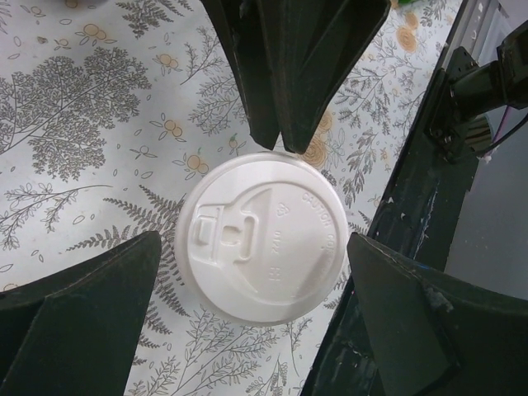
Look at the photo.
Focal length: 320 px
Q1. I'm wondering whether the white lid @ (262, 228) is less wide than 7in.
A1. Yep

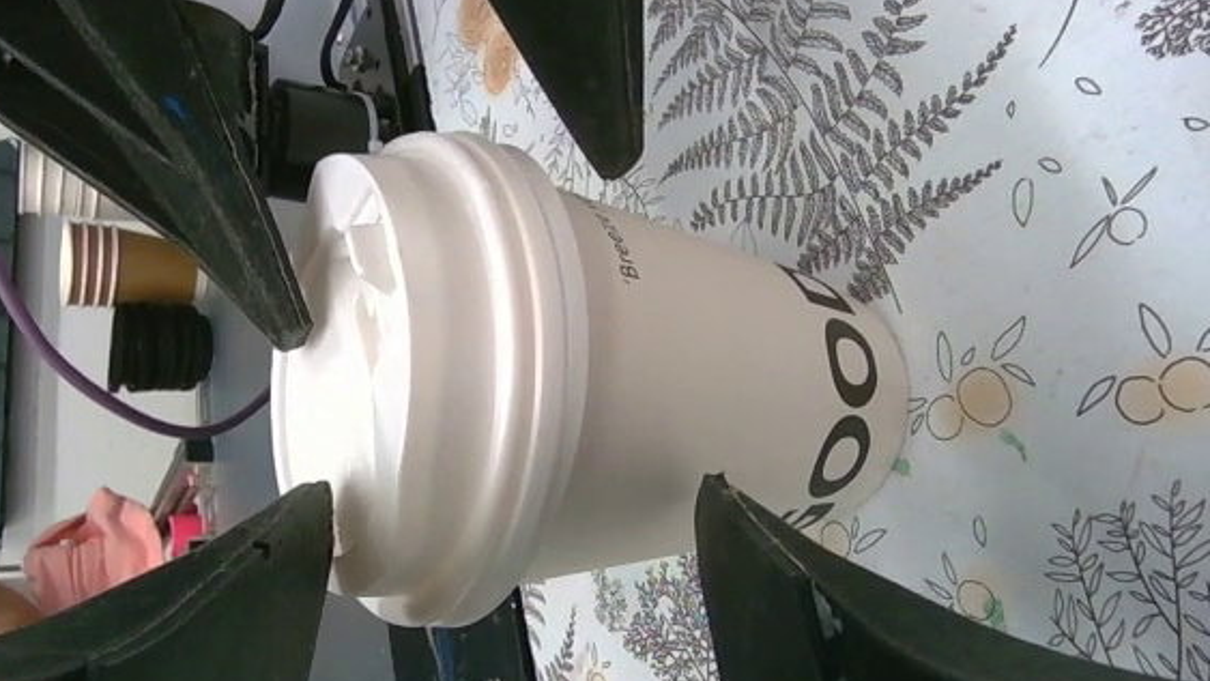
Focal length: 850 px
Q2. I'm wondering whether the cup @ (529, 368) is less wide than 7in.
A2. Yep

